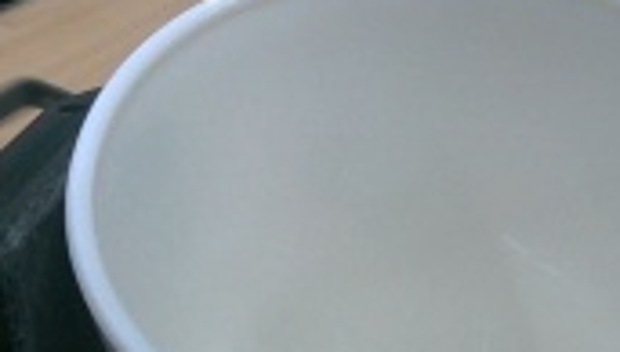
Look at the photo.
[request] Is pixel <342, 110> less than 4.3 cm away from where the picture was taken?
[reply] No
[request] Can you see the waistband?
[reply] No
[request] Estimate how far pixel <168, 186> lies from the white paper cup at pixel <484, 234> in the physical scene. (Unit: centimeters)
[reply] 5.1
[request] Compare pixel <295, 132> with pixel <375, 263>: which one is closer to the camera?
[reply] pixel <295, 132>
